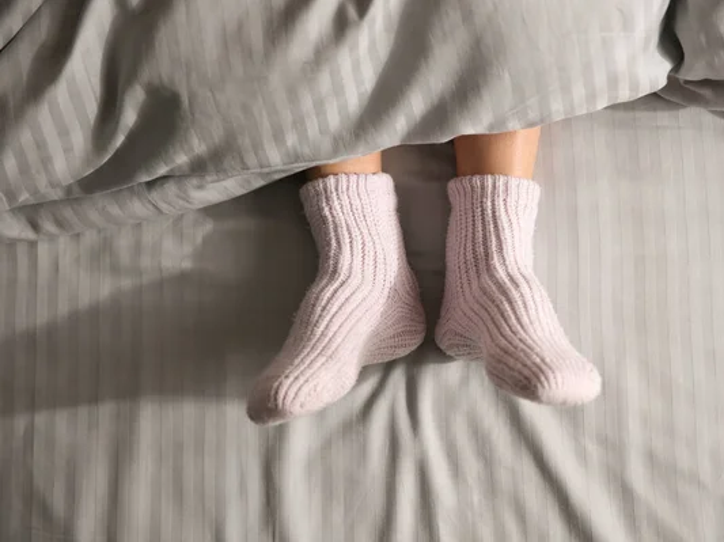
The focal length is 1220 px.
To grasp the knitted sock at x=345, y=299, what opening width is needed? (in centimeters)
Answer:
11.0 centimetres.
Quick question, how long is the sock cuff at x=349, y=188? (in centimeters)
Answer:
8.7 centimetres.
